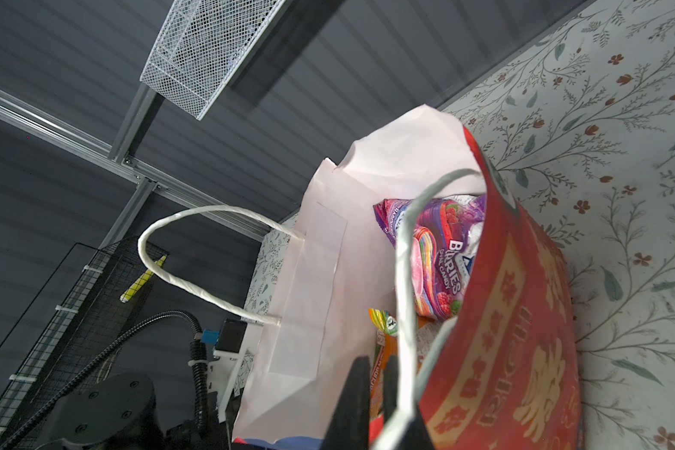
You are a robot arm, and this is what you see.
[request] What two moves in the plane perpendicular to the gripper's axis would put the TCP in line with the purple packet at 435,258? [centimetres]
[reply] right 4.4, down 5.1
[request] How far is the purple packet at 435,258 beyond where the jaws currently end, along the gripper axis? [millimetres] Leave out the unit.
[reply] 131
